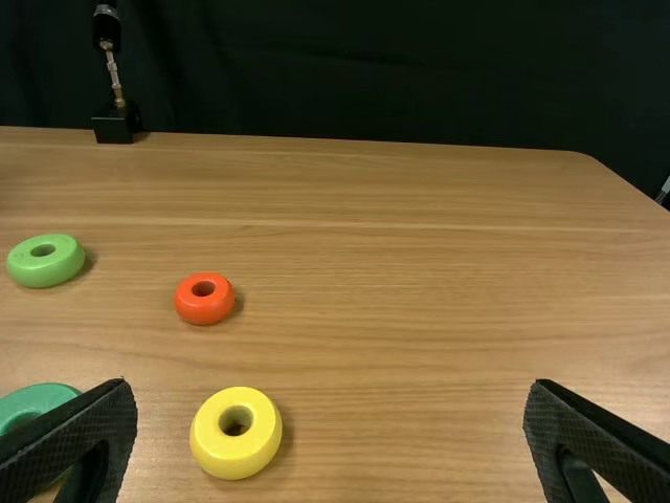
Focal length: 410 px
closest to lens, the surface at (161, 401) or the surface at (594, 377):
The surface at (161, 401).
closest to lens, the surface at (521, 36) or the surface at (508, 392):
The surface at (508, 392).
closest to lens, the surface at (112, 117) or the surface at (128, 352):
The surface at (128, 352).
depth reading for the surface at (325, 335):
29.7 centimetres.
